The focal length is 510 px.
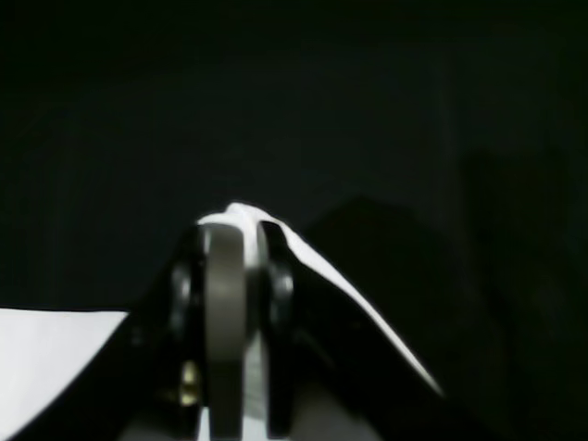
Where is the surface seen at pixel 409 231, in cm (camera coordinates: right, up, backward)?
(5.2, -0.6, -23.9)

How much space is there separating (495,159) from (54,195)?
22.7 centimetres

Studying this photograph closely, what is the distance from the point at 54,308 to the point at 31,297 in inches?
0.64

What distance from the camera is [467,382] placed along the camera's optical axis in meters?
0.213

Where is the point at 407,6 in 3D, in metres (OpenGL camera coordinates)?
(0.058, 0.110, -0.282)

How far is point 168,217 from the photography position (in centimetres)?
25.8

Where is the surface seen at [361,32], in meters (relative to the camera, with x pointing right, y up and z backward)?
(0.034, 0.097, -0.280)

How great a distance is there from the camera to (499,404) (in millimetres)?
209

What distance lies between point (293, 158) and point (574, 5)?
154mm

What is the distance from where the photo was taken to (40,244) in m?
0.264

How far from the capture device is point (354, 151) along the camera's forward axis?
10.14 inches

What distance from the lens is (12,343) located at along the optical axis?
0.243 meters

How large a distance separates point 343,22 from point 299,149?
2.99 inches

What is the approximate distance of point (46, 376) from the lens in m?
0.235

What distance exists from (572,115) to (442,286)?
0.101 metres

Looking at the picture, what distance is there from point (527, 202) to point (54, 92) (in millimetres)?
262

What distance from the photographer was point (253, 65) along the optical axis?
28.4 centimetres

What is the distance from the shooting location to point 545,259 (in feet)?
0.746
